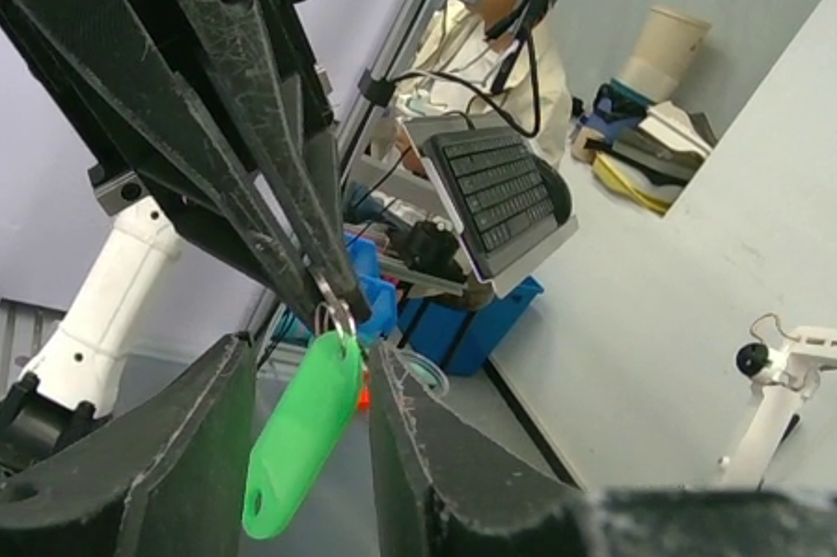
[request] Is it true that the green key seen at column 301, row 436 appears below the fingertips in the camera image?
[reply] yes
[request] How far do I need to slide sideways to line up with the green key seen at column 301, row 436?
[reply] 0.001 m to the left
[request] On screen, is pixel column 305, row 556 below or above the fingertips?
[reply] below
